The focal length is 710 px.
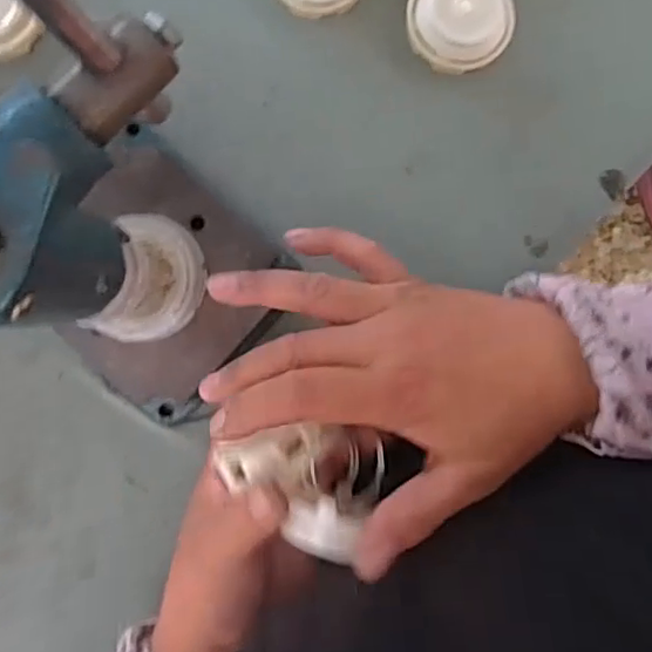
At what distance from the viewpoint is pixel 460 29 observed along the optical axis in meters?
0.38

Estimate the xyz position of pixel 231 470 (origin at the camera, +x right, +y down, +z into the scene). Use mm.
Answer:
(-42, 63, 340)

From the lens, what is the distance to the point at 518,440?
313 millimetres

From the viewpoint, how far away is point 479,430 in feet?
1.02

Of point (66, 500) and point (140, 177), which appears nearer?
point (140, 177)

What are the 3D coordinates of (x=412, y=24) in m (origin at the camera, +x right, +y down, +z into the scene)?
(0.052, -0.181, 0.398)

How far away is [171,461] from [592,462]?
22.6 cm

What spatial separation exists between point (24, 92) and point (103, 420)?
9.39 inches

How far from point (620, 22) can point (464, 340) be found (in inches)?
10.26

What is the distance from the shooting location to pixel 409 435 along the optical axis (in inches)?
12.09

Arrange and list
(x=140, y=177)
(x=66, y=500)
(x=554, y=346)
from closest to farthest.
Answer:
(x=554, y=346)
(x=140, y=177)
(x=66, y=500)

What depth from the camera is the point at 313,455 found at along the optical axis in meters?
0.34

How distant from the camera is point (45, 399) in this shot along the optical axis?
420 millimetres

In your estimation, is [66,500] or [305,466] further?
[66,500]

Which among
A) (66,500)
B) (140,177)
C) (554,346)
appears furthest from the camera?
(66,500)

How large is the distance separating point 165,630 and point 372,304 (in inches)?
7.42

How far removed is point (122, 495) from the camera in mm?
420

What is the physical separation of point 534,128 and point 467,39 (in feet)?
0.25

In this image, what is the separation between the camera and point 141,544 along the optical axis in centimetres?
41.9

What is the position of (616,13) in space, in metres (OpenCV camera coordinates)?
(0.188, -0.201, 0.419)

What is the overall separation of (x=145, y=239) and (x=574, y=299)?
208mm

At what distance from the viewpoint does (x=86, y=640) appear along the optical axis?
0.42 m

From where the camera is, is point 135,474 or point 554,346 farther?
point 135,474
